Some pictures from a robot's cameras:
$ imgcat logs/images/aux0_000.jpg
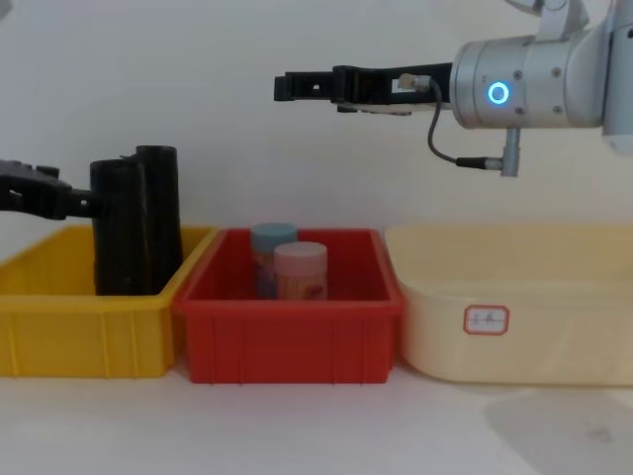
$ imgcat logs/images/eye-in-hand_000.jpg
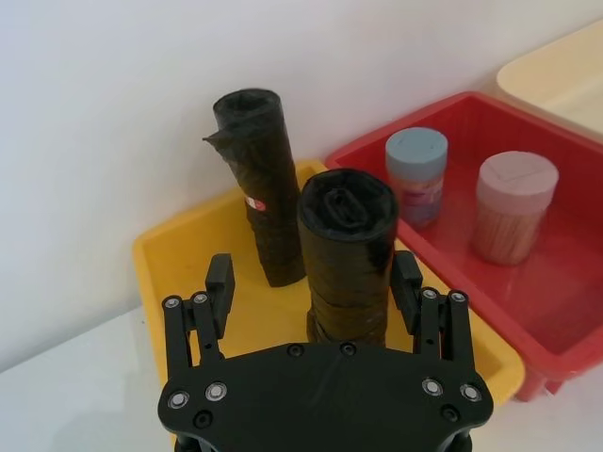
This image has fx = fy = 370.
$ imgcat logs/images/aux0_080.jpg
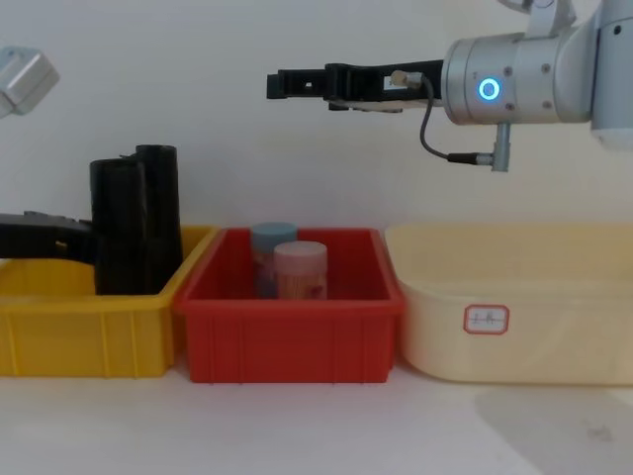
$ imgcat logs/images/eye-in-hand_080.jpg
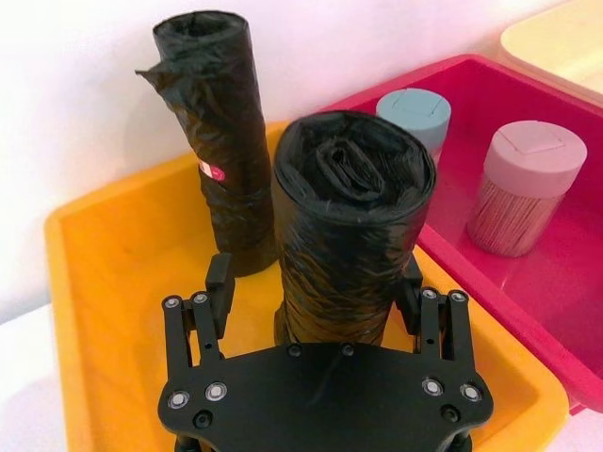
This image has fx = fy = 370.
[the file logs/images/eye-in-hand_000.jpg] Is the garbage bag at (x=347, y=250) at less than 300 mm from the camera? Yes
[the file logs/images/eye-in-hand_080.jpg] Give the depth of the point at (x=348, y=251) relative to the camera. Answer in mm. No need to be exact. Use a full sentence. Looking through the camera, the point at (x=348, y=251) is about 98 mm away.
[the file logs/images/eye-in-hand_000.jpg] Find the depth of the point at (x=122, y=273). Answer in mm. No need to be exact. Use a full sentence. The camera sees the point at (x=122, y=273) at a depth of 332 mm.
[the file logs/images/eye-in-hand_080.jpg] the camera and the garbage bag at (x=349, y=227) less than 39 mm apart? No
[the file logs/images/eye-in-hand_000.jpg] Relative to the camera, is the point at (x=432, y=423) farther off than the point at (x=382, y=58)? No
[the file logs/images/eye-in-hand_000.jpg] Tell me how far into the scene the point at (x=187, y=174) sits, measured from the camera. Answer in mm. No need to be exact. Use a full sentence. The camera is separated from the point at (x=187, y=174) by 301 mm.
